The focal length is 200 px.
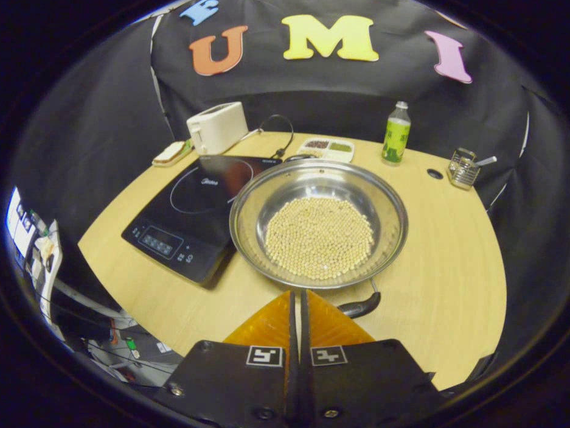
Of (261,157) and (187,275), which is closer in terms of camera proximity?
(187,275)

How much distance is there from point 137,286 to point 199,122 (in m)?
0.521

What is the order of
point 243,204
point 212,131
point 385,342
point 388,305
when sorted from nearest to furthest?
point 385,342
point 388,305
point 243,204
point 212,131

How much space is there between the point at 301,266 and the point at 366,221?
0.154 meters

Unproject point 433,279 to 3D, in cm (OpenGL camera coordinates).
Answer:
(24.9, -12.5, -24.1)

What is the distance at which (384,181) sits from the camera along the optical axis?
0.310 metres

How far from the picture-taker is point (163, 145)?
723 millimetres

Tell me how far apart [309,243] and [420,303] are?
220mm

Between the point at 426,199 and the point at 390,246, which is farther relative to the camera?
the point at 426,199

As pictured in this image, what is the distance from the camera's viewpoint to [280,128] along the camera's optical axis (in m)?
0.729

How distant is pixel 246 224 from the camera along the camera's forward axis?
0.307m

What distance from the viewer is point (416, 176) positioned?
1.476 ft

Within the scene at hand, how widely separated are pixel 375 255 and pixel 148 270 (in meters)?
0.413

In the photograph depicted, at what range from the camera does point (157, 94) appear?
564mm

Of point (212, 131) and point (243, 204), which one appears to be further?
point (212, 131)

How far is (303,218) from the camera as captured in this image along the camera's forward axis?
35.8 centimetres

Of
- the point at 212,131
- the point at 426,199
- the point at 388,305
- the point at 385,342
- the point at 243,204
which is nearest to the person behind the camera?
the point at 385,342

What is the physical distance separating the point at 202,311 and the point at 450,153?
3.325 ft

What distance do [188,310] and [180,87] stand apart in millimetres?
1021

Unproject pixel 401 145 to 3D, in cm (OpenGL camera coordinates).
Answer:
(31.4, 21.5, -43.1)

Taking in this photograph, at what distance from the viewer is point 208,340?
21.3cm

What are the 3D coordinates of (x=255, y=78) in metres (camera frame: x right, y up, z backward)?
(-0.127, 0.610, -0.590)

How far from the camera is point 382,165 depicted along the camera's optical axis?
498 millimetres
